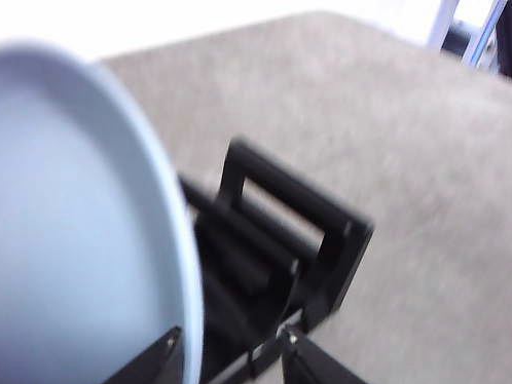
Compute the distance along the gripper's forward axis from the finger tips to the plate at column 47, row 257. 69 mm.
how far is the plate at column 47, row 257 off the gripper centerline, left or right? 78 mm to the left.
